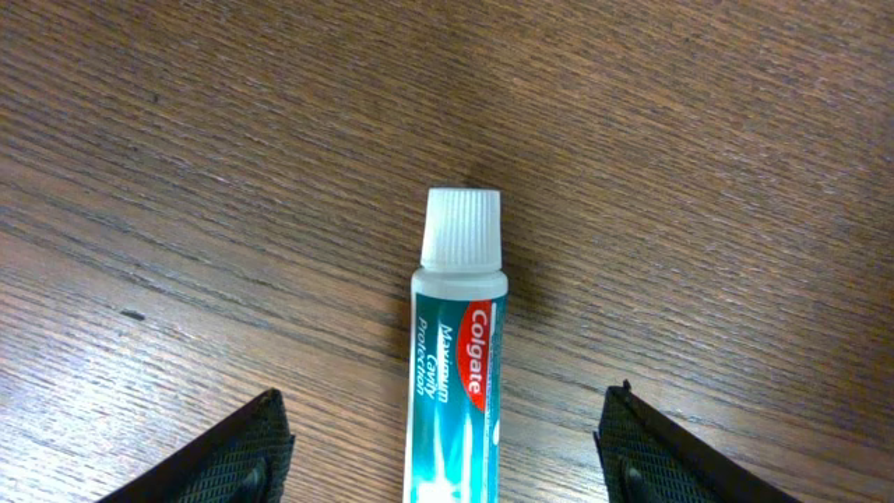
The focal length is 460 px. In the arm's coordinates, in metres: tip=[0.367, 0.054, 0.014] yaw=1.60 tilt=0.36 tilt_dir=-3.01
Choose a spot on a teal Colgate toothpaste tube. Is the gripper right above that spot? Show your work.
Teal Colgate toothpaste tube: pixel (457, 288)
Where the gripper would land: (444, 404)
Gap right in the picture ≈ 0.003 m
Gap up in the picture ≈ 0.026 m
Picture right, in the arm's axes = (cos(yaw), sin(yaw)) = (cos(1.60), sin(1.60)) = (-0.029, 1.000)
Picture up, in the arm's axes = (-sin(yaw), cos(yaw)) = (-1.000, -0.029)
Move = gap right × picture right + gap up × picture up = 0.003 × (-0.029, 1.000) + 0.026 × (-1.000, -0.029) = (-0.026, 0.002) m
New position = tip + move = (0.367, 0.054) + (-0.026, 0.002) = (0.341, 0.056) m
Distance to move = √((-0.026)² + 0.002²) = 0.026 m
Lined up (within 0.02 m)? 0.026 ≥ 0.02, so no
